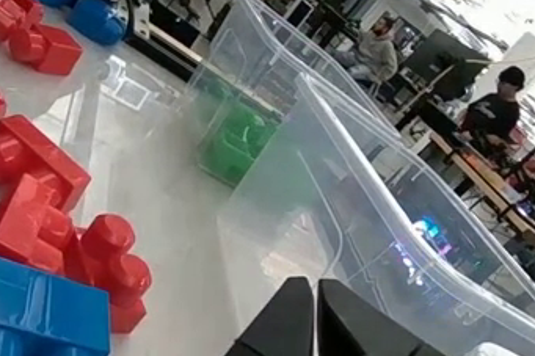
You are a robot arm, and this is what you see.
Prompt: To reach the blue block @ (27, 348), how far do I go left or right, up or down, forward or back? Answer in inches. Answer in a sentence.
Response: For the jaws to reach the blue block @ (27, 348), they need to travel 4.2 inches left, 2.7 inches down and 3.2 inches forward.

